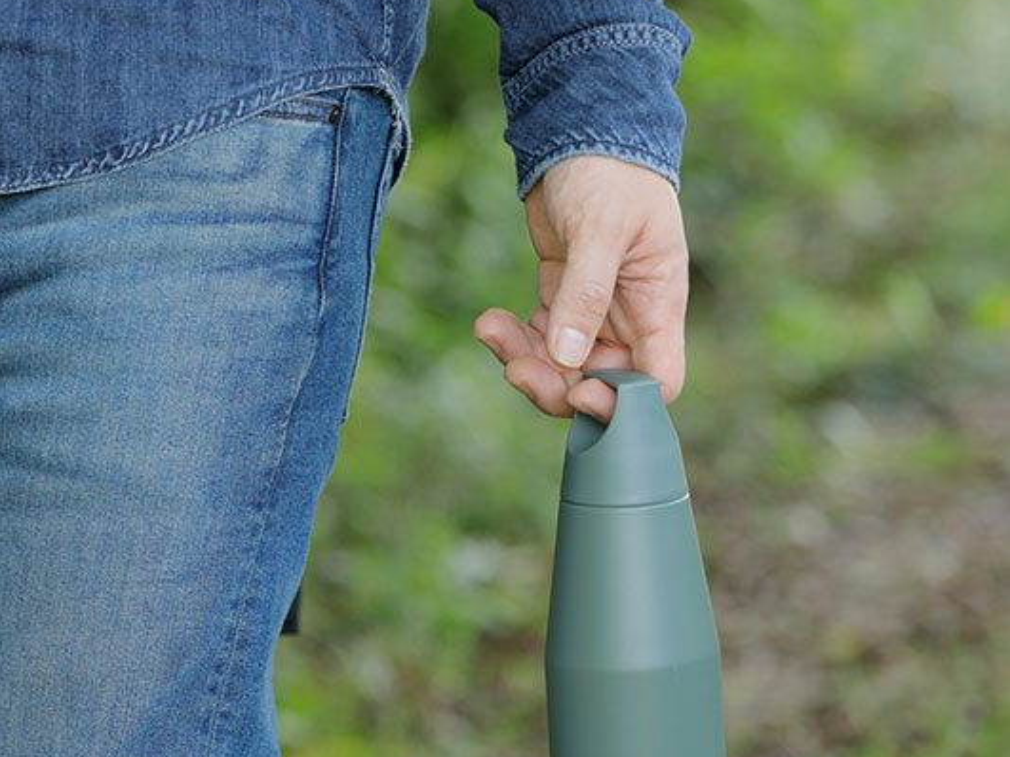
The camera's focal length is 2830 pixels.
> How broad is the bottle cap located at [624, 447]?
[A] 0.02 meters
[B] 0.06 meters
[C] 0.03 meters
B
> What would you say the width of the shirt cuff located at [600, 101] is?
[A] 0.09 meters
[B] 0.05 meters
A
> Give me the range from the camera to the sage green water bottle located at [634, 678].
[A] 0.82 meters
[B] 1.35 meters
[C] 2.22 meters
B
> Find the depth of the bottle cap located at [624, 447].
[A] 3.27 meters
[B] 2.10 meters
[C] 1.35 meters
C
